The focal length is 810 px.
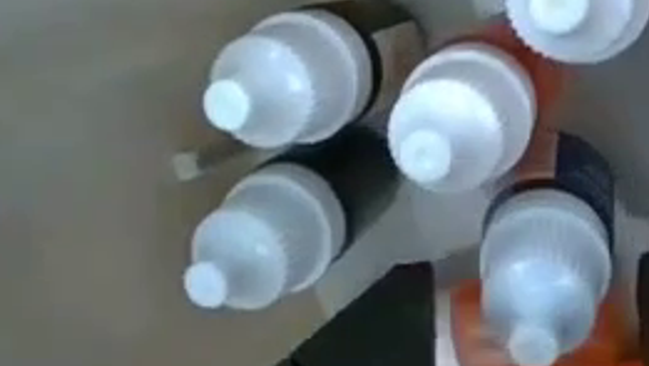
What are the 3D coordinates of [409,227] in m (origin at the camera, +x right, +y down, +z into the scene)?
(0.015, 0.008, 0.141)

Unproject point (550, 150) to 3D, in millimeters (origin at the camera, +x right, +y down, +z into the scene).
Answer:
(33, -5, 115)

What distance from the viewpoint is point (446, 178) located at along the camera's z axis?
0.315 ft

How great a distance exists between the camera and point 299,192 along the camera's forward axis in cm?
11.4

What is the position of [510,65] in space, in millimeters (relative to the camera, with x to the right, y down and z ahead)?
(23, -14, 96)

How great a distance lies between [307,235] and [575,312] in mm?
39

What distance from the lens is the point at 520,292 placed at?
9.4 centimetres

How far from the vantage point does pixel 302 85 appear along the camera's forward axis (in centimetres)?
10.4

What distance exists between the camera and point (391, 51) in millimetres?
120

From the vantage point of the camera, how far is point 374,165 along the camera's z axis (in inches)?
5.07

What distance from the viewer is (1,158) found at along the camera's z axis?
0.357ft

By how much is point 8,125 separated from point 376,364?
6.0cm

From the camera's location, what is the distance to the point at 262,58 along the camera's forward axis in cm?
10.4

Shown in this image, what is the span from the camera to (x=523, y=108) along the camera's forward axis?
9.5cm
